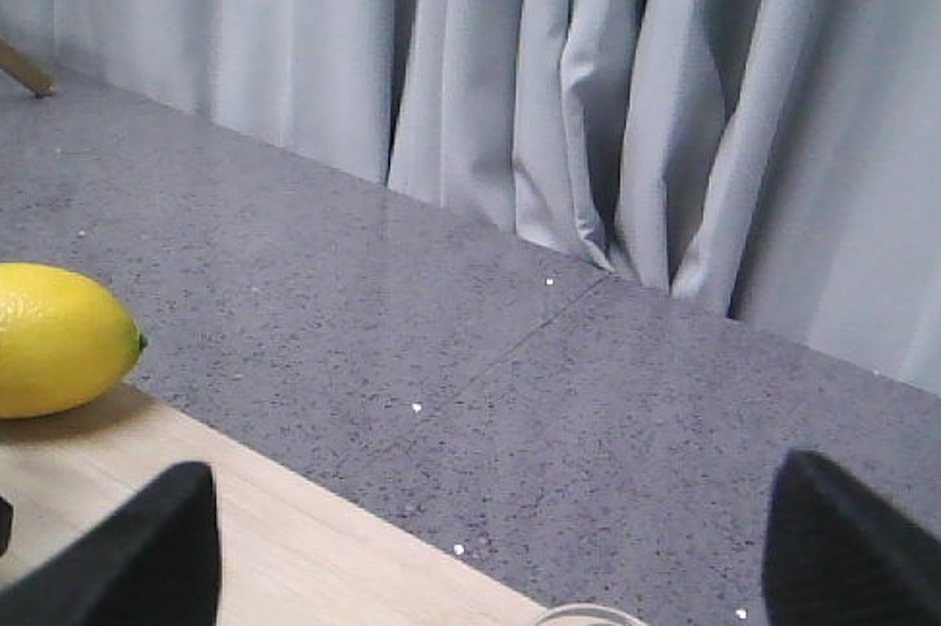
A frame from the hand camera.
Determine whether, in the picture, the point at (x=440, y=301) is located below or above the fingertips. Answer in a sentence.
In the picture, the point at (x=440, y=301) is above the fingertips.
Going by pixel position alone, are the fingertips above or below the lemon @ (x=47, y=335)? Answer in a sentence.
The fingertips appear below the lemon @ (x=47, y=335) in the frame.
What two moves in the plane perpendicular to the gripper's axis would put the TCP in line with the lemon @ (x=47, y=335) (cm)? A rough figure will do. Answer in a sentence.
The in-plane displacement from the gripper axis to the lemon @ (x=47, y=335) amounts to 18 centimetres to the left and 9 centimetres down.
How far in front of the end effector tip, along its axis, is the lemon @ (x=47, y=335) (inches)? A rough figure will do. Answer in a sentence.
The gripper's remaining advance to be level with the lemon @ (x=47, y=335) is 10 inches.
